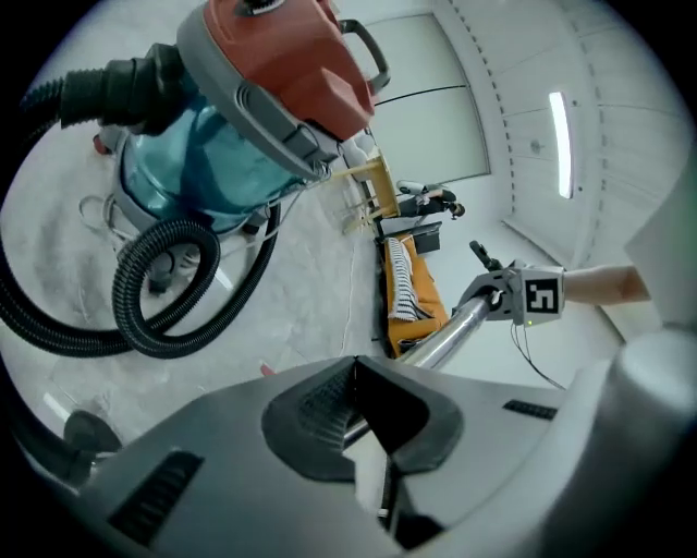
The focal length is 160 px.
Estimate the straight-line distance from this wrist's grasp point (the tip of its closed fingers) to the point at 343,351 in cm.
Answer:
78.0

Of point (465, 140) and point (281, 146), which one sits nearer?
point (281, 146)

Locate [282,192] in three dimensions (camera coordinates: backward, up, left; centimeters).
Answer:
(-22.8, 13.2, 10.7)

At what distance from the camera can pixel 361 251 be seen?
1.60 metres

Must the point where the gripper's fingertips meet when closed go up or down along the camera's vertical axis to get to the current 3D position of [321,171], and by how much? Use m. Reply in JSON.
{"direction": "up", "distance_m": 0.208}

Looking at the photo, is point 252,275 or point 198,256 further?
point 252,275

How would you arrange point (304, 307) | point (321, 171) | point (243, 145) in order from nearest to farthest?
1. point (243, 145)
2. point (321, 171)
3. point (304, 307)

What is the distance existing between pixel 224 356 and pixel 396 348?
1.22 meters

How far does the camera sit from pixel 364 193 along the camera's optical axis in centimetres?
267.2

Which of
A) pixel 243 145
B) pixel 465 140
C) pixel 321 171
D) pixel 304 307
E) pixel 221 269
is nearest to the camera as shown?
pixel 243 145

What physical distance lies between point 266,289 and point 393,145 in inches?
131.31

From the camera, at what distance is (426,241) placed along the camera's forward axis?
8.637 ft

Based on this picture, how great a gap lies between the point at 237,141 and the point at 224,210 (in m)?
0.14

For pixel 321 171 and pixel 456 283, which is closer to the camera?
pixel 321 171

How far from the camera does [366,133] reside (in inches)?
95.16

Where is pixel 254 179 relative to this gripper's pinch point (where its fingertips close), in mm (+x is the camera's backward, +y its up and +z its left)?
(-63, 179, 132)

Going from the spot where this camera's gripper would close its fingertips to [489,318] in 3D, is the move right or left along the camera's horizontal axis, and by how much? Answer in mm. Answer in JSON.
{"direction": "right", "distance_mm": 261}

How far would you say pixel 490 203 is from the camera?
2.62 metres

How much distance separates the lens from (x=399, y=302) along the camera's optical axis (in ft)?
4.46

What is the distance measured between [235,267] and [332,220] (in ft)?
2.71

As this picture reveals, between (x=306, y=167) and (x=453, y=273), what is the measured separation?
8.995 feet

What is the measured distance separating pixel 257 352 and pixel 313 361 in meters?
0.25

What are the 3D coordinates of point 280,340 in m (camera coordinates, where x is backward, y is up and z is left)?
(-0.467, -0.194, 0.219)

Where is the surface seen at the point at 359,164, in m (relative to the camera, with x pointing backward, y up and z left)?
(-2.002, 1.565, -0.113)

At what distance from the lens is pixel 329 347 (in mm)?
708

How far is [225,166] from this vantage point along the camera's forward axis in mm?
141

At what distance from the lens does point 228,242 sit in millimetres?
372
